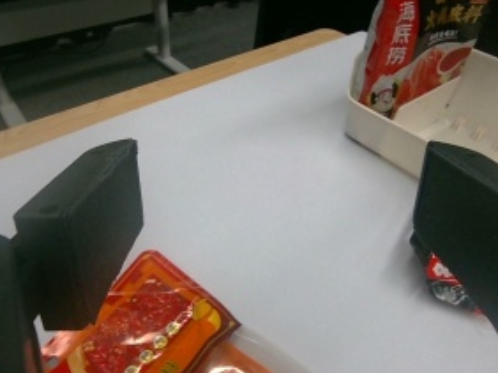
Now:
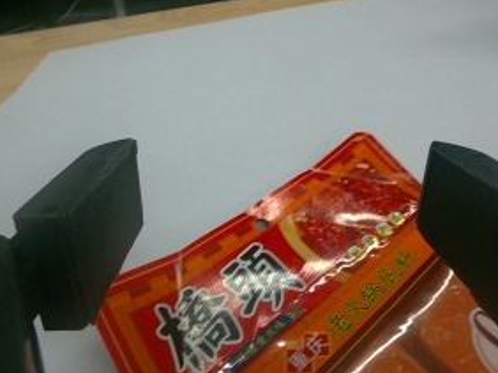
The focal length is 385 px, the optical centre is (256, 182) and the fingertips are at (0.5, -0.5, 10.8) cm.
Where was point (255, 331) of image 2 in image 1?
out of view
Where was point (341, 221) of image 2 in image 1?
[124, 342]
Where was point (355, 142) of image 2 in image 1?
[143, 260]
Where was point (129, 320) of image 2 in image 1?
out of view
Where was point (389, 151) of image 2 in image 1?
[173, 262]
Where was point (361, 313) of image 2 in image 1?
out of view
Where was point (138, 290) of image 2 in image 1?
out of view
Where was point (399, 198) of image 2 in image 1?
[179, 307]
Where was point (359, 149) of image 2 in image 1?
[146, 266]
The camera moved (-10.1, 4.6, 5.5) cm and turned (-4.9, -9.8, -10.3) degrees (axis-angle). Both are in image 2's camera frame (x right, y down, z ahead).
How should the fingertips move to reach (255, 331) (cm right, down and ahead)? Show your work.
Same point in image 1: out of view, so can't triangulate
Depth ~ 16.1 cm
Right of the camera = (x - centre x) * depth / focal length = (255 - 256) * 16.1 / 385 = 0.0 cm
Down from the camera = (y - centre y) * depth / focal length = (331 - 182) * 16.1 / 385 = 6.2 cm
Offset = (right, down, depth) - fingertips = (0.0, 6.2, 16.1) - (0.5, -0.5, 10.8) = (-0.5, 6.7, 5.3) cm
Between the fingers? no
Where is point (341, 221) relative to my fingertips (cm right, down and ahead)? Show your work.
Same point in image 1: (124, 342)
Lens distortion: small
Corrected for the turn = (124, 342) rotated by (4.9, 9.8, 10.3) degrees = (175, 280)
Disparity in x = 175 - 341 = -166 px
Pixels from centre = 175 - 256 = -81 px
Depth = (focal length * move right - pixels from centre * move ahead) / disparity = (385 * (-10.1) - (-81) * 5.5) / (-166) = (-3888.5 - (-445.5)) / (-166) = -3443 / (-166) = 20.7 cm
Right of the camera = (x - centre x) * depth / focal length = (341 - 256) * 20.7 / 385 = 4.6 cm
Down from the camera = (y - centre y) * depth / focal length = (221 - 182) * 20.7 / 385 = 2.1 cm
Offset = (right, down, depth) - fingertips = (4.6, 2.1, 20.7) - (0.5, -0.5, 10.8) = (4.1, 2.6, 9.9) cm
Between the fingers? no
